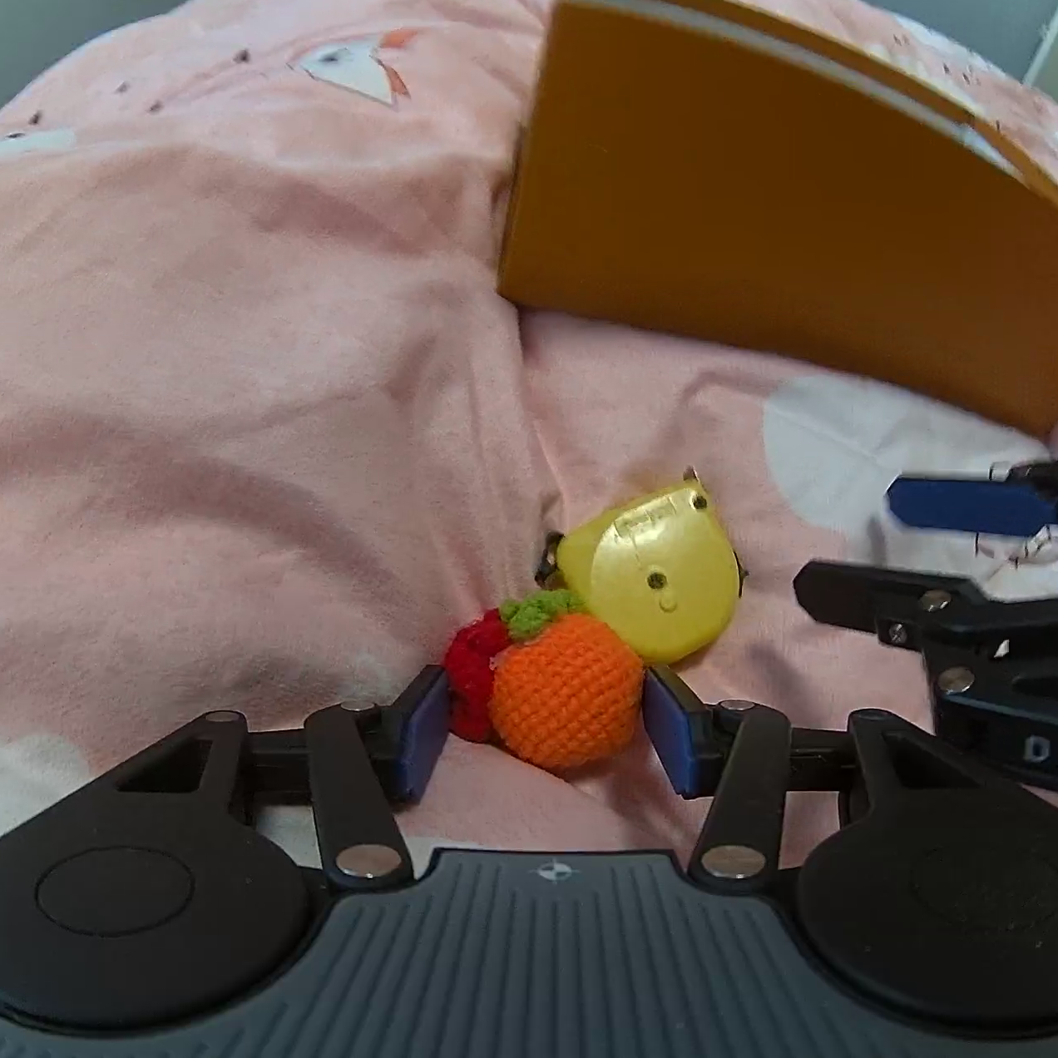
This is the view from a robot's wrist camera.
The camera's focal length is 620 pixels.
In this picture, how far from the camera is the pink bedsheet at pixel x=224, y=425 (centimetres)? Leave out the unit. 11.4
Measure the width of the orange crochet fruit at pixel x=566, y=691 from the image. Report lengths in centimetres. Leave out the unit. 3.8
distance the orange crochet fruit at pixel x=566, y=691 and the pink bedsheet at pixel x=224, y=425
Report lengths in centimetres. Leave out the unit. 9.5
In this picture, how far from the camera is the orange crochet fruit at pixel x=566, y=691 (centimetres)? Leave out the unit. 13.7
